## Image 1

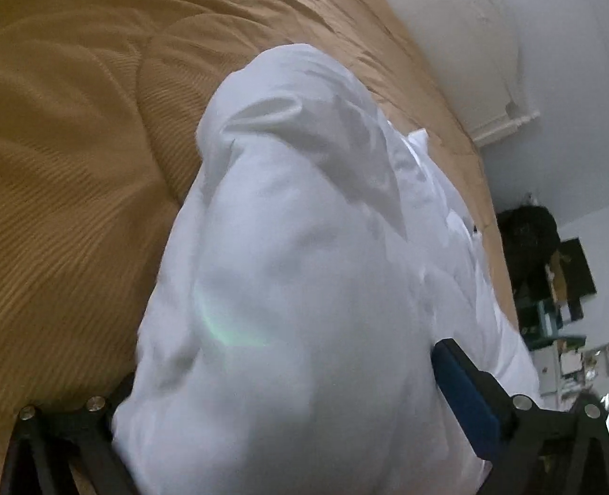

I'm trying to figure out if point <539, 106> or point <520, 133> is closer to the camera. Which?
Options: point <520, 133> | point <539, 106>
point <539, 106>
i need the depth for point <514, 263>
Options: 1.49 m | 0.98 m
1.49 m
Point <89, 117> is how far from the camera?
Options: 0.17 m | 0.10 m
0.10 m
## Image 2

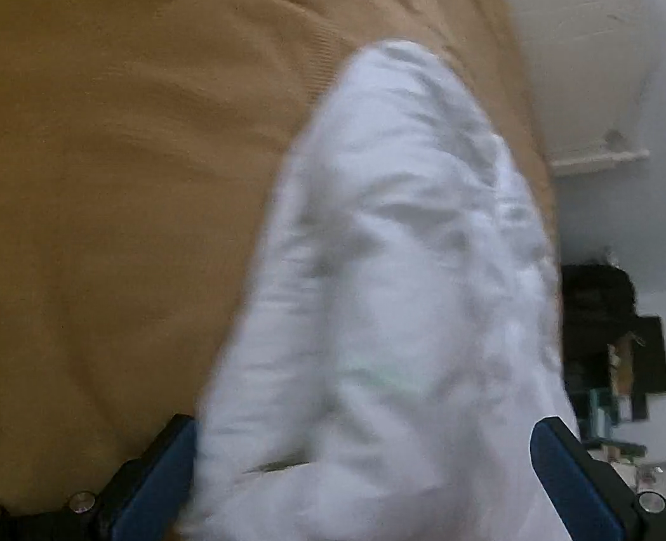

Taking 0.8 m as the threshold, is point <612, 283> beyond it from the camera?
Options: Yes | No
Yes
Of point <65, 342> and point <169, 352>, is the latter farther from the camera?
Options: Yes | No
Yes
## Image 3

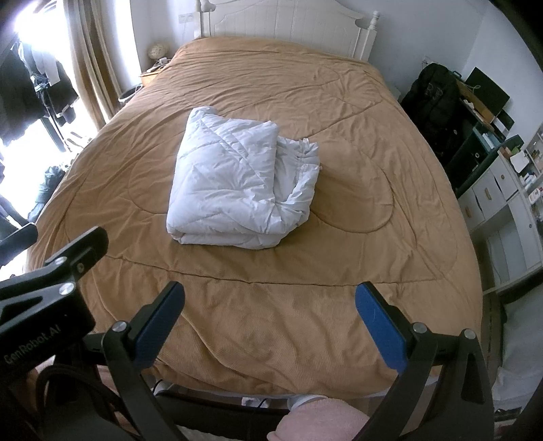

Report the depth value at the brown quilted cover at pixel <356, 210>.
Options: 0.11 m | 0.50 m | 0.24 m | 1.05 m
0.50 m
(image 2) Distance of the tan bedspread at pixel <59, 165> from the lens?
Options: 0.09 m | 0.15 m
0.09 m
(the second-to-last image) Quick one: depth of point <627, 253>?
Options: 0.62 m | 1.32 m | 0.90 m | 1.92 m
1.92 m
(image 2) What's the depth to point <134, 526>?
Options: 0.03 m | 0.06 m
0.06 m
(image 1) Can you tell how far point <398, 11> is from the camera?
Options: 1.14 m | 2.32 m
1.14 m
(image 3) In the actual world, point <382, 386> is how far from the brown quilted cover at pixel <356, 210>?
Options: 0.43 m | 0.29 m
0.43 m
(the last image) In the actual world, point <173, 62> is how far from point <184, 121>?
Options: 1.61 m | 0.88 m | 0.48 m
0.88 m
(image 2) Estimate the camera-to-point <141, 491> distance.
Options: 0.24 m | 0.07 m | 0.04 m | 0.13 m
0.07 m
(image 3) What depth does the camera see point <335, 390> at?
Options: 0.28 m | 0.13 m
0.28 m
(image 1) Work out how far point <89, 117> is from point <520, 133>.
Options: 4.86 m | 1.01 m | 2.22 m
2.22 m
